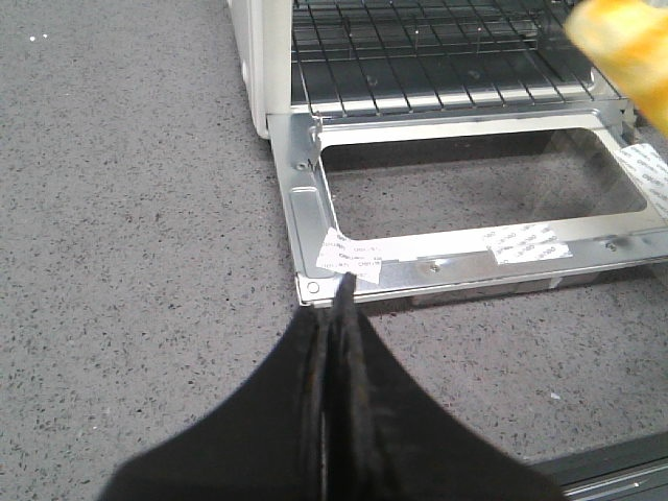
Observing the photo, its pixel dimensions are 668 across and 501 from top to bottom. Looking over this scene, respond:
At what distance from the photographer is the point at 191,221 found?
1.164 ft

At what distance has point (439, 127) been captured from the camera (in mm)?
386

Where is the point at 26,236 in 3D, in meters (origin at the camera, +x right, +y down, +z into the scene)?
(-0.200, 0.006, 0.336)

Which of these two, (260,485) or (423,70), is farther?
(423,70)

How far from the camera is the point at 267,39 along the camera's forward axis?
12.73 inches

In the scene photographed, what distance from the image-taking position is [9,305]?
0.30m

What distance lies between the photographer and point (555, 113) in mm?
410

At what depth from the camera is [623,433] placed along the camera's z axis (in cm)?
28.0

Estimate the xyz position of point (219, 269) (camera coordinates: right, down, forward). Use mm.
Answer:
(-74, 27, 331)

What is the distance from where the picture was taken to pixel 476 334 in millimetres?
314

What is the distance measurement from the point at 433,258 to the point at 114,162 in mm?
248

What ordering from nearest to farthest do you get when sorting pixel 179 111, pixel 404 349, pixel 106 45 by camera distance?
pixel 404 349 → pixel 179 111 → pixel 106 45

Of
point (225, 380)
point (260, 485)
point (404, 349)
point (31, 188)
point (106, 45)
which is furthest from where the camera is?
point (106, 45)

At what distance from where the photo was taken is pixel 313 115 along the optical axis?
37.6 centimetres

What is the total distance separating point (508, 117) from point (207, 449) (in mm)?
388

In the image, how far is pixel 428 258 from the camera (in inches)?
12.05

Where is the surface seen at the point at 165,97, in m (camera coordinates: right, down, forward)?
(-0.146, -0.112, 0.443)

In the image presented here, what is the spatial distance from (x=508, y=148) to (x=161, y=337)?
0.31 metres

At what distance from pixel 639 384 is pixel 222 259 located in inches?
10.34

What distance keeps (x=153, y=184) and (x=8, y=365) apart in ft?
0.49

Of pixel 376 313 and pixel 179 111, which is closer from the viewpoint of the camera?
pixel 376 313

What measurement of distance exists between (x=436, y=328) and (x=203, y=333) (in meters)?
0.14

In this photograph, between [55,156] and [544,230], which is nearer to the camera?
[544,230]
